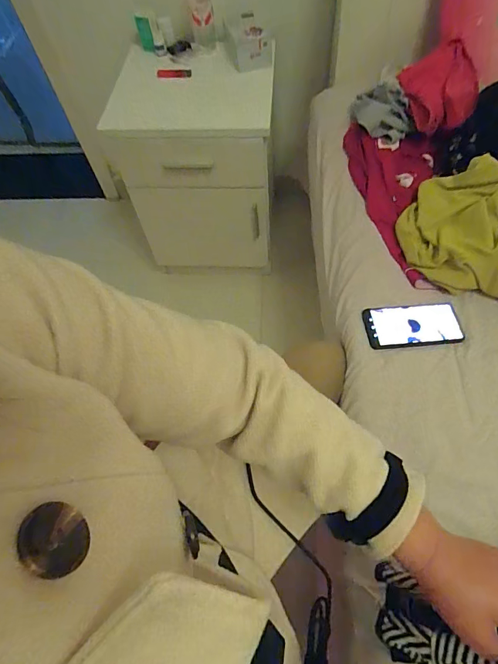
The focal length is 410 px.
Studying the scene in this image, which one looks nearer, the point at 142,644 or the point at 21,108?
the point at 142,644

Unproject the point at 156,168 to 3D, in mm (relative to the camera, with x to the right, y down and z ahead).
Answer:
(-224, -397, 992)

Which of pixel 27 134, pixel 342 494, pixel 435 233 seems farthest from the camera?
pixel 27 134

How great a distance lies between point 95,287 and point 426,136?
2.707ft

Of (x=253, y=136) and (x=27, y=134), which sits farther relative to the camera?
(x=27, y=134)

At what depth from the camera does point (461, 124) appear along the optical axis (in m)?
0.814

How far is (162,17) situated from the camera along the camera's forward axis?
1.037 meters

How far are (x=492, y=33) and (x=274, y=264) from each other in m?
0.771

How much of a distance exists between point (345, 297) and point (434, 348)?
17.4cm

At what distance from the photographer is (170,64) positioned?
99.5 cm

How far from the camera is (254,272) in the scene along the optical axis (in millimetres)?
1326

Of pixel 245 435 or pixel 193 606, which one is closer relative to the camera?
pixel 193 606

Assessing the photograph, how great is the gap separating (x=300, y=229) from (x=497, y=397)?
0.790 metres

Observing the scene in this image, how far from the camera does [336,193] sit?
2.841 feet

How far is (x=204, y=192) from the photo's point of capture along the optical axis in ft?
3.400

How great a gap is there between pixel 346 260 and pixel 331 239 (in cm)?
7.7

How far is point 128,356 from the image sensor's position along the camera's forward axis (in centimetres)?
24.3

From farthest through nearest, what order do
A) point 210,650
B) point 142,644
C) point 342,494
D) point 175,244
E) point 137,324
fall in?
1. point 175,244
2. point 342,494
3. point 137,324
4. point 210,650
5. point 142,644

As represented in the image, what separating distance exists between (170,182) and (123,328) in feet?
2.866

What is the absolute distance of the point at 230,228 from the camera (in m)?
1.167

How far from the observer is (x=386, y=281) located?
0.722 meters

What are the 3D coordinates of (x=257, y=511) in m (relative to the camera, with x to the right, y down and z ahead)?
(0.012, 0.223, 0.510)

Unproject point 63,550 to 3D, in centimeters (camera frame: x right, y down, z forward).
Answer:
(-6.9, 8.1, 15.6)
